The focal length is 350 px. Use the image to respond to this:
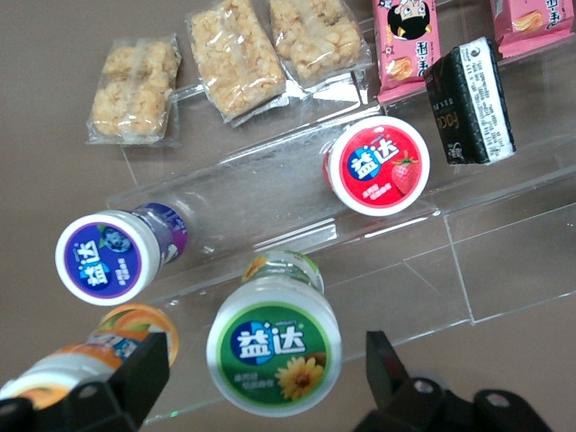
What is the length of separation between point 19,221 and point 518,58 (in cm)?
51.7

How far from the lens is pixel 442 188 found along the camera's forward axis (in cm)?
35.4

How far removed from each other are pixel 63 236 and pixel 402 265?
0.302 m

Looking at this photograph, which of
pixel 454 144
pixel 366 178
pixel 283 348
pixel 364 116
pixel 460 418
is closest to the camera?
pixel 460 418

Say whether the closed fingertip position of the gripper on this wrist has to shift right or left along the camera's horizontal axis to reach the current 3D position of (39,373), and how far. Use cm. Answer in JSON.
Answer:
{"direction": "left", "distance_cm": 9.6}

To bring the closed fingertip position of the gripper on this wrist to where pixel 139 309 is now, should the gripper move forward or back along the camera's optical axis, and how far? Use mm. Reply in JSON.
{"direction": "forward", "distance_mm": 56}

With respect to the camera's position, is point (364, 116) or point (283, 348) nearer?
point (283, 348)

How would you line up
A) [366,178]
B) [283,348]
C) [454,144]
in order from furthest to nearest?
[454,144] → [366,178] → [283,348]

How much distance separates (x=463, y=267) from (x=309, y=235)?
0.548ft

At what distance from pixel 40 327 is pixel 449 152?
0.450 metres

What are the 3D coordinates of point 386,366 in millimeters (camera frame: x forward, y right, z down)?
(109, 30, 47)

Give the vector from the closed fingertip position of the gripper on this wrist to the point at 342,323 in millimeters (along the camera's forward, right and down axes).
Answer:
(219, 64, 62)

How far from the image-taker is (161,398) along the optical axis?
35.1 centimetres

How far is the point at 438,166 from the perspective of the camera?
350mm

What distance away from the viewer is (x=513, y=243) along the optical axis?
36.0 centimetres

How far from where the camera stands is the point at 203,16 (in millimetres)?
323

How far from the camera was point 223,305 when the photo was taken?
0.482 ft

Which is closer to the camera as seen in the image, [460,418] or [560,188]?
[460,418]

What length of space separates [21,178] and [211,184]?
205mm

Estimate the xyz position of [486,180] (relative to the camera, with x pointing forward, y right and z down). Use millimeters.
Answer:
(353, 199, -37)

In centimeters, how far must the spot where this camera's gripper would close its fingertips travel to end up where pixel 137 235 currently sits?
9.9

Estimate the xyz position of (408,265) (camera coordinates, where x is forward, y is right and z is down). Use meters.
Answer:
(0.365, 0.122, 0.052)

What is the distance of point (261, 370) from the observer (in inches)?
5.42

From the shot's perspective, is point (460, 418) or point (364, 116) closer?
point (460, 418)

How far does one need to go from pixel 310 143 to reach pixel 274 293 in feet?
0.791

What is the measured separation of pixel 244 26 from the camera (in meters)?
0.310

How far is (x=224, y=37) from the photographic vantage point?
316 millimetres
